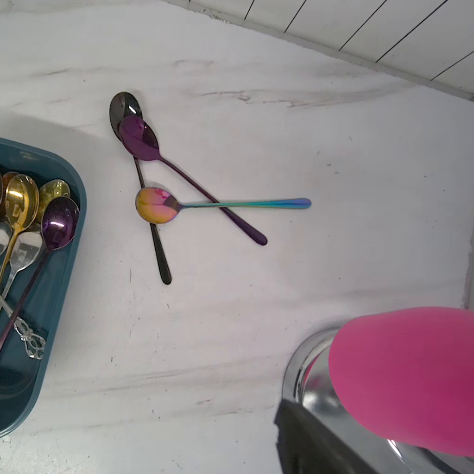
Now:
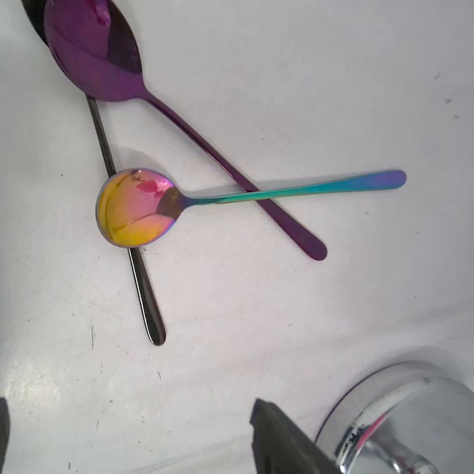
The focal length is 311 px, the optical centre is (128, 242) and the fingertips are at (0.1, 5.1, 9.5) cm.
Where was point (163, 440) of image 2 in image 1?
[171, 354]
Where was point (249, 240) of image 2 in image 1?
[218, 230]
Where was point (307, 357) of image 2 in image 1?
[266, 311]
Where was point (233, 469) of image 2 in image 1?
[221, 390]
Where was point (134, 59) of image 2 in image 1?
[155, 143]
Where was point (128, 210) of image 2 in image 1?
[150, 201]
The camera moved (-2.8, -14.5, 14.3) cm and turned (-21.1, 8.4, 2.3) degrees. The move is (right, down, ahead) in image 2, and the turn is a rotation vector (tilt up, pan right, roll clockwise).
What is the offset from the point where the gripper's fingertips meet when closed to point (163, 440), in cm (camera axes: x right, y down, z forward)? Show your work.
In image 1: (171, 354)
Lens distortion: small
Without the rotation = (171, 354) rotated by (21.1, -8.4, -2.3) degrees = (125, 234)
Parallax in y = 234 − 440 = -206 px
Pixels from centre = 234 − 242 = -8 px
Depth = (focal length × move down − pixels from centre × move ahead) / parallax = (311 × (-14.5) − (-8) × 14.3) / (-206) = (-4509.5 − (-114.4)) / (-206) = -4395.1 / (-206) = 21.3 cm
Right of the camera ≈ 2.4 cm
Down from the camera ≈ 12.6 cm
Offset = (right, down, depth) − fingertips = (2.4, 12.6, 21.3) − (0.1, 5.1, 9.5) = (2.3, 7.5, 11.8) cm
Between the fingers? no
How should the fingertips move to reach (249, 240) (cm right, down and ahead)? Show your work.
In image 1: (218, 230)
Lens distortion: small
Without the rotation = (218, 230) rotated by (21.1, -8.4, -2.3) degrees = (172, 107)
Parallax in y = 107 − 240 = -133 px
Pixels from centre = 107 − 242 = -135 px
Depth = (focal length × move down − pixels from centre × move ahead) / parallax = (311 × (-14.5) − (-135) × 14.3) / (-133) = (-4509.5 − (-1930.5)) / (-133) = -2579 / (-133) = 19.4 cm
Right of the camera = (x − centre x) × depth / focal length = (249 − 128) × 19.4 / 311 = 7.5 cm
Down from the camera = (y − centre y) × depth / focal length = (240 − 242) × 19.4 / 311 = -0.1 cm
Offset = (right, down, depth) − fingertips = (7.5, -0.1, 19.4) − (0.1, 5.1, 9.5) = (7.4, -5.2, 9.9) cm
Between the fingers? no
